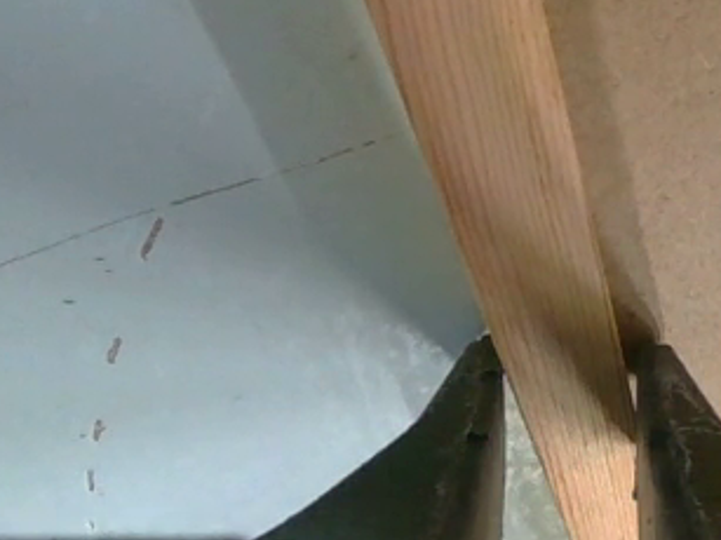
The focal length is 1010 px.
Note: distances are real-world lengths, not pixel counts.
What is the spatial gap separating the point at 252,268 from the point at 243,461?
1.56 inches

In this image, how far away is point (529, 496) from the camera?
0.178 meters

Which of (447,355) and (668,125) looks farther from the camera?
(447,355)

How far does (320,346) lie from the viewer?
0.145m

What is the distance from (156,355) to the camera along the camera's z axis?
141 millimetres

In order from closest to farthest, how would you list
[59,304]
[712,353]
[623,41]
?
[623,41] < [59,304] < [712,353]

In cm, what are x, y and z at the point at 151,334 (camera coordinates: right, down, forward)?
(-2.5, 0.8, 13.8)

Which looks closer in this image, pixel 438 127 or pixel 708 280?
pixel 438 127

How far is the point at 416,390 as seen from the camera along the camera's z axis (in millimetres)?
156

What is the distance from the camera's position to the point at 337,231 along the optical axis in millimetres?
131

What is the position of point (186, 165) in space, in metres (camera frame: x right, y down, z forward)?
(-0.019, -0.012, 0.121)

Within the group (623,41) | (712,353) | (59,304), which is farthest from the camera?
(712,353)

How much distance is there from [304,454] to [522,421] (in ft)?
0.112

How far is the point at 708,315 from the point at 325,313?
57mm

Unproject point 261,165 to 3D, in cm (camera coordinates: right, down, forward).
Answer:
(-1.1, -1.2, 12.2)

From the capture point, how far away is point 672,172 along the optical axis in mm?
126

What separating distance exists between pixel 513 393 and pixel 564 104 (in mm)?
56

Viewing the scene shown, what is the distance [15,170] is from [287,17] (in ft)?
0.110

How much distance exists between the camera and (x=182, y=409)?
5.87 inches

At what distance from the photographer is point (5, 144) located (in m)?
0.115

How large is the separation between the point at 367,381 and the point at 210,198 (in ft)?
0.137

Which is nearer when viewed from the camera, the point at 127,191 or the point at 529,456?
the point at 127,191

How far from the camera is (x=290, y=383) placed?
0.149m
